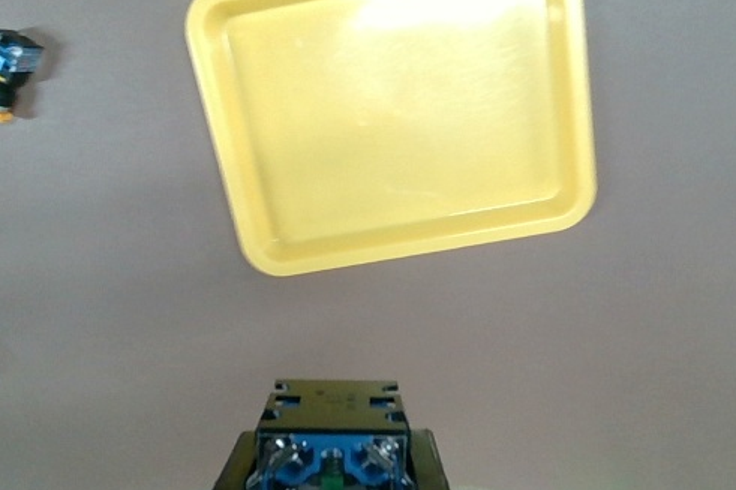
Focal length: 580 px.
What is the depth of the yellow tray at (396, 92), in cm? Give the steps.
Real size ≈ 33.3 cm
Opposite edges: (213, 140), (587, 67)
Size in the image = √((587 − 213)² + (140 − 67)²) = 381 px
Distance from the camera = focal length × real size ÷ size in the image = 580 × 33.3 ÷ 381 = 50.7 cm
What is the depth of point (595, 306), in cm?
58.8
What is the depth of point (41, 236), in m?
0.580
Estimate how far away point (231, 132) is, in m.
0.525
